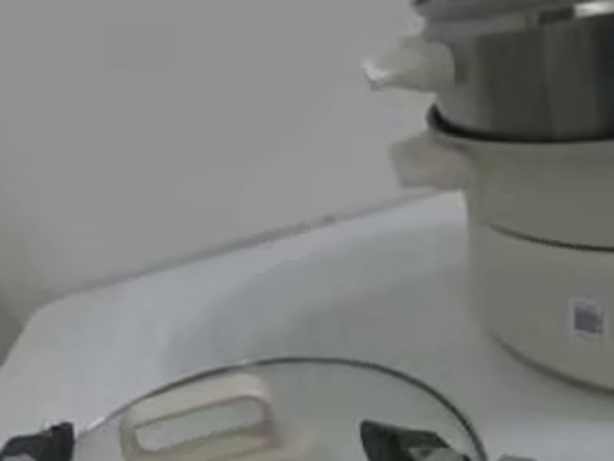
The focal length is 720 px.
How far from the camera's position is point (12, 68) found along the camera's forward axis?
2.335ft

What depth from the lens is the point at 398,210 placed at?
0.768m

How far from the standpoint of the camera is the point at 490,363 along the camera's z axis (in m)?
0.467

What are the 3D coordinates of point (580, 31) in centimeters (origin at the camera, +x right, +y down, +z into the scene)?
(11.6, -8.6, 34.0)

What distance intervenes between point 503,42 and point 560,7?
34 mm

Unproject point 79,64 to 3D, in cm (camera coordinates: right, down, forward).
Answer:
(-23.4, -17.1, 71.7)

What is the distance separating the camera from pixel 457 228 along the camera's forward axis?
2.263ft

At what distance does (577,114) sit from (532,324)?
127 mm

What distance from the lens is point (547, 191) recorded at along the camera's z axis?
0.384 meters

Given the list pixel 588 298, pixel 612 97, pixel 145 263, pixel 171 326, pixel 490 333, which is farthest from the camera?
pixel 145 263

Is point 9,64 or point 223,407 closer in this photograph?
point 223,407

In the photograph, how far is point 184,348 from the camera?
0.582m

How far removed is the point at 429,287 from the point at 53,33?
0.444 m

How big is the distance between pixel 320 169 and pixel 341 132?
0.044 metres

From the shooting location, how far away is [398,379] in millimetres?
470

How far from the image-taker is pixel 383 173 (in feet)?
2.570

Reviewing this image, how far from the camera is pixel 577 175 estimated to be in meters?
0.368

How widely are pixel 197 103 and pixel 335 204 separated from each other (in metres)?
0.181

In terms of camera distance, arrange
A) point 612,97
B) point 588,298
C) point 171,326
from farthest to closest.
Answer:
1. point 171,326
2. point 588,298
3. point 612,97

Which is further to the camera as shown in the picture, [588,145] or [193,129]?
[193,129]

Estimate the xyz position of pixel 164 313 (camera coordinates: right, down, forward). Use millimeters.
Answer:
(-135, 78, 663)

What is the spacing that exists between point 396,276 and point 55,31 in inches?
16.30
